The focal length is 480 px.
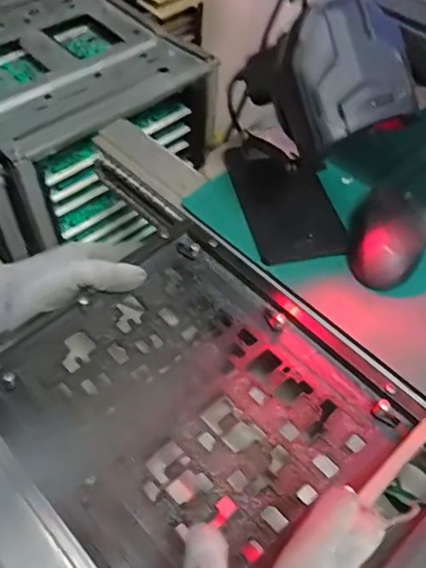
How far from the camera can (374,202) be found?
440 mm

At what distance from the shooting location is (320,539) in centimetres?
24.4

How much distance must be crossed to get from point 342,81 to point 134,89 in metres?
0.404

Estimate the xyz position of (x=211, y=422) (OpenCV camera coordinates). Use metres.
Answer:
(-0.001, 0.103, 0.346)

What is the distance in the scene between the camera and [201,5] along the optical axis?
1.049 meters

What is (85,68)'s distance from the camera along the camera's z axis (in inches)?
26.32

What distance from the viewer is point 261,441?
0.340 metres

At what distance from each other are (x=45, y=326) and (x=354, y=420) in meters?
0.252

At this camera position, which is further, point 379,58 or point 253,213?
point 253,213

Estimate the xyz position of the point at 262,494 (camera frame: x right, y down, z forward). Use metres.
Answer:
(0.034, 0.145, 0.318)

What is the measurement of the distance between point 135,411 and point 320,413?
138mm

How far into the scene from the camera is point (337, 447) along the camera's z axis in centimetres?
33.8

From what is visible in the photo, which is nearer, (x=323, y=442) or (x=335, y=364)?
(x=323, y=442)

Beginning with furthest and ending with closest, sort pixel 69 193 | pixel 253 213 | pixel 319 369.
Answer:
1. pixel 69 193
2. pixel 253 213
3. pixel 319 369

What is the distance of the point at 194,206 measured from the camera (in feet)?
1.519

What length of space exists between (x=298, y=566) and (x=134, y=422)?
159 mm

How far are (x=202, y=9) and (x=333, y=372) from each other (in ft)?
3.050

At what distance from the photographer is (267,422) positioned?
348 mm

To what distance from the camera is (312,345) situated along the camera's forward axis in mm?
387

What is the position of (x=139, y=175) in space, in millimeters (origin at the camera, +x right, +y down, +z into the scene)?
(-74, -106, 493)

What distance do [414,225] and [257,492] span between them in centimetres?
25.3

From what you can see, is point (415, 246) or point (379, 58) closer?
point (379, 58)

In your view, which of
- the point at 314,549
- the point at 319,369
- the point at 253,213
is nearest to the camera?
the point at 314,549
